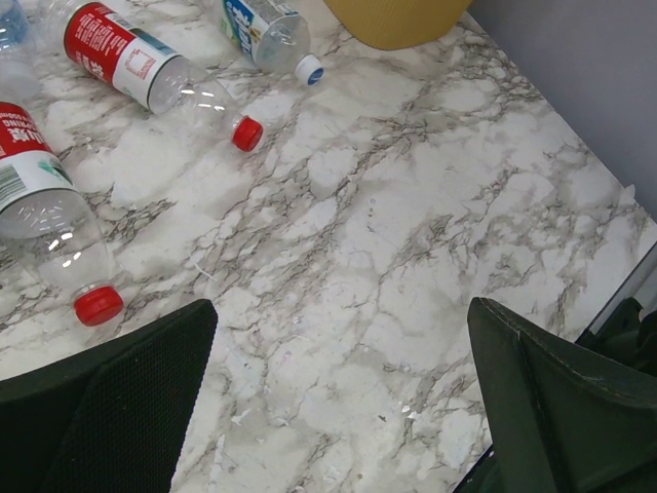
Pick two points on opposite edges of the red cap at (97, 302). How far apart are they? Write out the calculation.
True span: about 2.7 cm
Opposite edges: (91, 290), (106, 321)
Apparent span = sqrt((106 - 91)^2 + (321 - 290)^2) = 34 px
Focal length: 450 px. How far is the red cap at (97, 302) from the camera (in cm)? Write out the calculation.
Distance from the camera = focal length * true span / apparent span = 450 * 2.7 / 34 = 35.7 cm
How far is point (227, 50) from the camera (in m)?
0.521
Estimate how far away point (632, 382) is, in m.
0.080
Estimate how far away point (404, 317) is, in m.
0.463
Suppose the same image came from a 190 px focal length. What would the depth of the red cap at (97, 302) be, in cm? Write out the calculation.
Distance from the camera = focal length * true span / apparent span = 190 * 2.7 / 34 = 15.1 cm
